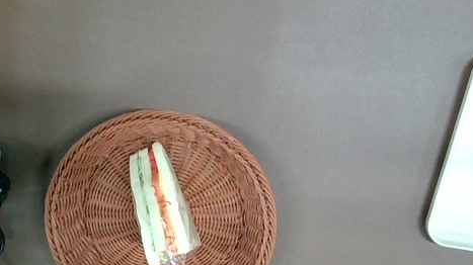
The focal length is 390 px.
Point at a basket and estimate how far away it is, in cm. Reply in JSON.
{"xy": [91, 228], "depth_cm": 54.5}
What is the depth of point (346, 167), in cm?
52.8
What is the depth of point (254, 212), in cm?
50.6
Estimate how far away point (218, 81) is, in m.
0.51
